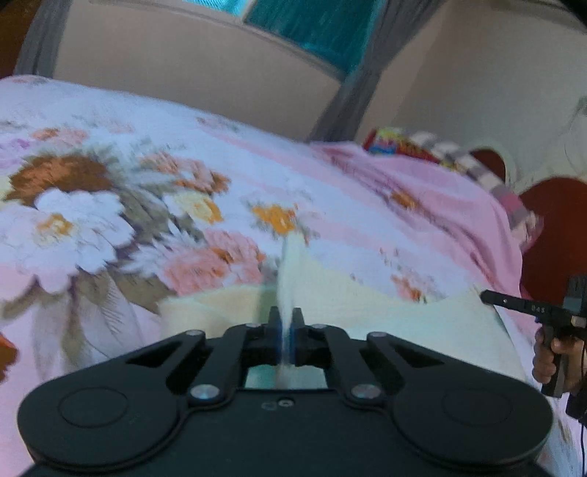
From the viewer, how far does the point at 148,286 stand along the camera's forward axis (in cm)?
16.9

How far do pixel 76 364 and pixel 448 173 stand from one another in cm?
82.0

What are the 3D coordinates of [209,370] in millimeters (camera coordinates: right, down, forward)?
(-22, 34, 69)

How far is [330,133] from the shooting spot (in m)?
1.43

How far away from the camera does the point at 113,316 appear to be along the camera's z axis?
13.7 centimetres

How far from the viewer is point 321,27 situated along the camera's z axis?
121.8cm

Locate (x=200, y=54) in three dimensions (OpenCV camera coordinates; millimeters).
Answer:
(-435, -986, 1075)

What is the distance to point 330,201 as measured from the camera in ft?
1.59

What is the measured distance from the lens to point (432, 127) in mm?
1351

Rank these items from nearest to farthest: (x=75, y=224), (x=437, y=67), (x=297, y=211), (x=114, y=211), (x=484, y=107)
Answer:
(x=75, y=224), (x=114, y=211), (x=297, y=211), (x=484, y=107), (x=437, y=67)

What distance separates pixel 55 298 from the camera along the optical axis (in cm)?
12.1

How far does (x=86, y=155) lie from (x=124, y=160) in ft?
0.18

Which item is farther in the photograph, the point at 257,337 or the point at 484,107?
the point at 484,107

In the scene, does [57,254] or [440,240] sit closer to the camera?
[57,254]

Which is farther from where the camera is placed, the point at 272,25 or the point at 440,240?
the point at 272,25

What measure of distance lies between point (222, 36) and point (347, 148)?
961 mm

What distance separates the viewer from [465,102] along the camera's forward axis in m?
1.14

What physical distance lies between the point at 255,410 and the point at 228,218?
248 millimetres

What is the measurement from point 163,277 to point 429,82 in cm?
194.1

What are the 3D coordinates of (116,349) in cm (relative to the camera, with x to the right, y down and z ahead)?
(-9.4, 5.6, 12.3)

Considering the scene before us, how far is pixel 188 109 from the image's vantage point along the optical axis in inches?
26.27

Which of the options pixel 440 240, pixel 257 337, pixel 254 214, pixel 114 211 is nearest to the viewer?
pixel 257 337

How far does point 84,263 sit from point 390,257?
0.39m
